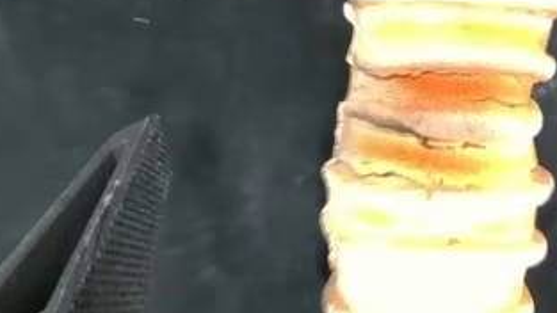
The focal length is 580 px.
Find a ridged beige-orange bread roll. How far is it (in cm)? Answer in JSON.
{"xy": [438, 180], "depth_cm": 12.9}
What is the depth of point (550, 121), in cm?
19.4
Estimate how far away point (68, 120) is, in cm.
14.1
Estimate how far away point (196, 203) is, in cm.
15.6
